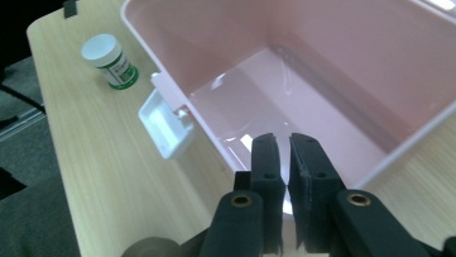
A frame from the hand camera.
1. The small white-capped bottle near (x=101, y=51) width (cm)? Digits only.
3.3
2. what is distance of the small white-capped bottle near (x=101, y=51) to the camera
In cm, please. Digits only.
30.0
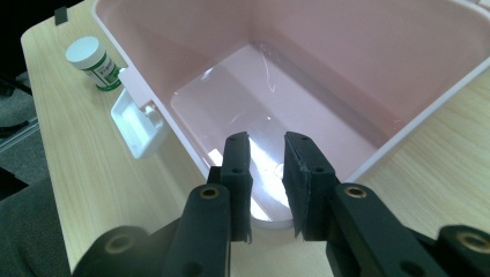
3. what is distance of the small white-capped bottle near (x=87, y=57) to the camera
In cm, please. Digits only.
27.5
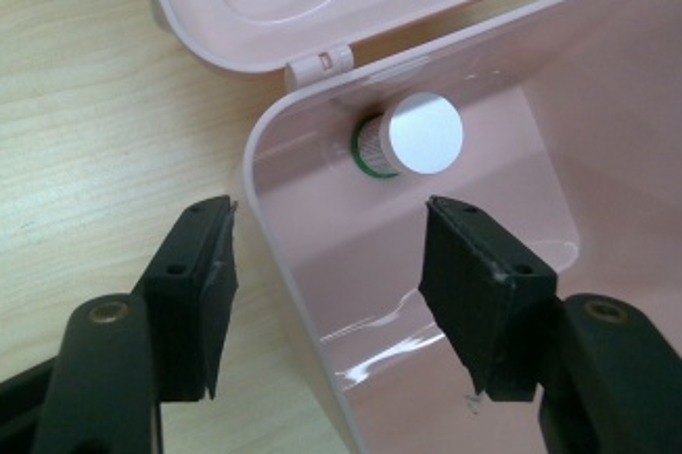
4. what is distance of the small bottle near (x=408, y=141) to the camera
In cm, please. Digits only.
21.9
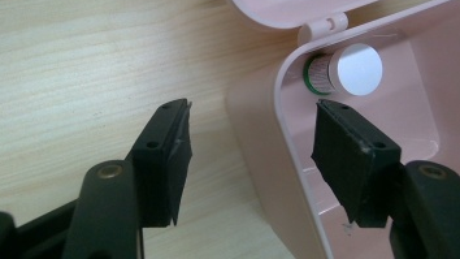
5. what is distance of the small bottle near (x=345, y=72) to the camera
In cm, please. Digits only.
21.0
